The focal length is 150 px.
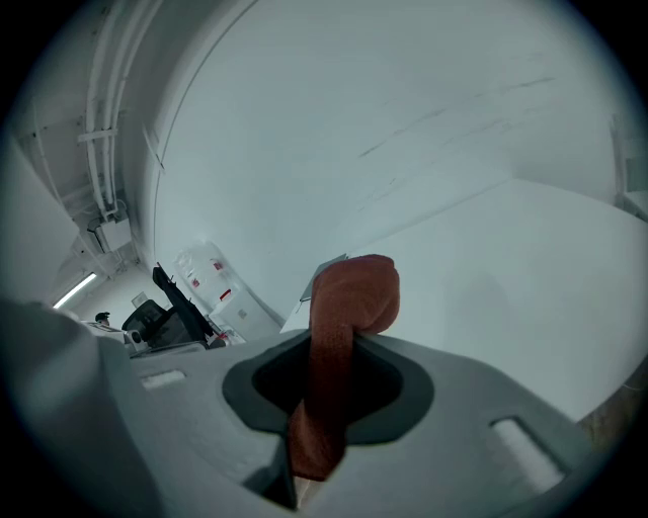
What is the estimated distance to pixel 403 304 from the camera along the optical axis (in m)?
0.294

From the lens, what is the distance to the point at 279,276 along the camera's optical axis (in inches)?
37.82

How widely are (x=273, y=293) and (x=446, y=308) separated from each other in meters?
1.053

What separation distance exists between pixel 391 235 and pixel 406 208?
0.121 meters

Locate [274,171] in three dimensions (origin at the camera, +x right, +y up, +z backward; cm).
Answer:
(-23.4, 39.6, -64.0)

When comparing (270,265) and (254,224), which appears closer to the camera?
(254,224)

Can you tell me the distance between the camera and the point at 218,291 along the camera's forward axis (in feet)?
3.374

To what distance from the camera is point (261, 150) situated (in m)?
0.606

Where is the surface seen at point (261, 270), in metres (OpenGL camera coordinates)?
(-0.432, -0.097, -0.995)

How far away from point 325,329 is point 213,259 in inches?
52.26

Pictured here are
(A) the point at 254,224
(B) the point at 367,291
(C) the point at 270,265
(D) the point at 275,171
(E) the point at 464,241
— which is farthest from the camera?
(C) the point at 270,265

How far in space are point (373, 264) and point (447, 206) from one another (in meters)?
0.600

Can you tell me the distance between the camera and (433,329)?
20.9cm

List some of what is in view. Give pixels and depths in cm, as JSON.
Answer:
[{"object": "cloth", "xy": [338, 333], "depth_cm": 8.8}]

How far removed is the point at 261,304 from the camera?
1206 millimetres

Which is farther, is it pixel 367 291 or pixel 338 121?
pixel 338 121

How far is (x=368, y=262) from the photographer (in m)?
0.119

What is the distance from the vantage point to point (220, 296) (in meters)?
1.033
